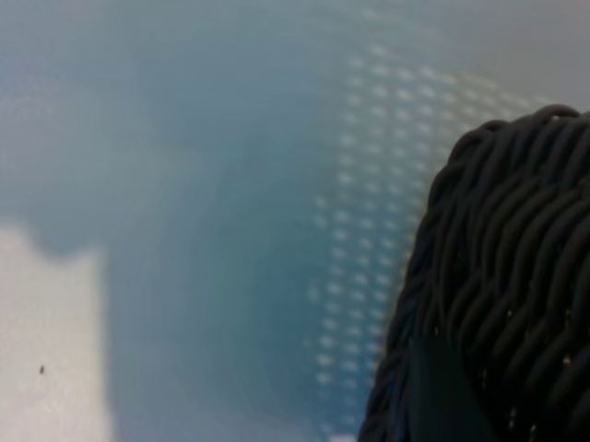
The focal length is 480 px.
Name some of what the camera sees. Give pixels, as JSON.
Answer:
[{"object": "weave", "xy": [516, 230]}]

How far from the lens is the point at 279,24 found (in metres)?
0.15
